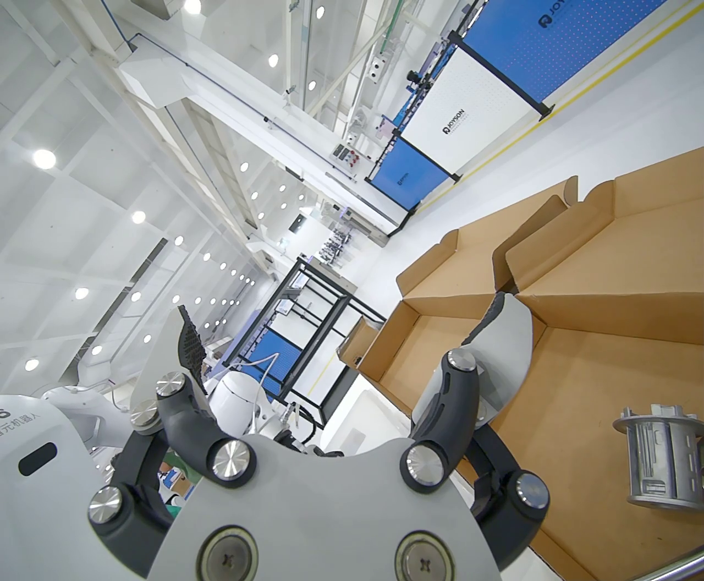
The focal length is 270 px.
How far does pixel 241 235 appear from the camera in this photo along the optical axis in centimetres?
511.0

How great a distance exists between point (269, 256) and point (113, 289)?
2.446 m

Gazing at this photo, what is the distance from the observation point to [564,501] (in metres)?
0.211

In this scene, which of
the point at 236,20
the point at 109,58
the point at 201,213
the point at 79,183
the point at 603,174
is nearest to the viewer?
the point at 603,174

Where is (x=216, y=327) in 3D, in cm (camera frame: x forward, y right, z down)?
(523.6, -238.8, 89.2)

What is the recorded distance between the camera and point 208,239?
16.461 feet

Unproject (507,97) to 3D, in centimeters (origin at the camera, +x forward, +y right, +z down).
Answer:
(260.7, 181.4, -196.1)

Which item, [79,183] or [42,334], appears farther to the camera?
[42,334]

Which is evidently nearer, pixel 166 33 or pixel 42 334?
pixel 166 33

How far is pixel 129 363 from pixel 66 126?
13.063 ft

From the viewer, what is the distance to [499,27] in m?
2.129

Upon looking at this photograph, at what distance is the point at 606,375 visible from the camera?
0.788 ft

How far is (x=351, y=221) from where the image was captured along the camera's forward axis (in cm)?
472.5

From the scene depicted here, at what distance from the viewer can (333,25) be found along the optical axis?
12.817 feet

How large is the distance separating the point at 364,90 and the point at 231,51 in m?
2.418

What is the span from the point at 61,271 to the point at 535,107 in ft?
17.585

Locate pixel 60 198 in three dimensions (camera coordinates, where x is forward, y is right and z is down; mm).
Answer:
(2435, -2695, -827)

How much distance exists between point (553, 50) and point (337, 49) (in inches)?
135.31

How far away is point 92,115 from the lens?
232.9 cm

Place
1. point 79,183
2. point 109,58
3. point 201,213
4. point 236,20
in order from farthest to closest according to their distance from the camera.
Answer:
point 201,213
point 236,20
point 79,183
point 109,58

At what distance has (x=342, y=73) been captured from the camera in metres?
4.366

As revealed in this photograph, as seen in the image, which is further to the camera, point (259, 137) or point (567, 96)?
point (259, 137)

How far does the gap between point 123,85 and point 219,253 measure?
3.255m
